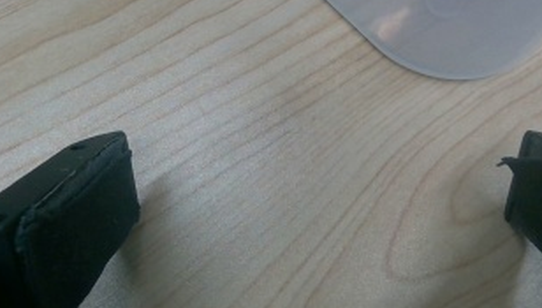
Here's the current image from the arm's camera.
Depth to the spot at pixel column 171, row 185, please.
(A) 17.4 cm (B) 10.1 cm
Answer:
B
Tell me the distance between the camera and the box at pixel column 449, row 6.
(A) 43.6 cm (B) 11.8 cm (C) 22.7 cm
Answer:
B
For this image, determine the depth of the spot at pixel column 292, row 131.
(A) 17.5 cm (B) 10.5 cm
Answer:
B
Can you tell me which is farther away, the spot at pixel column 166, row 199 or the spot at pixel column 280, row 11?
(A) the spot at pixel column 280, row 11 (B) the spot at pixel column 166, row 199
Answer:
A
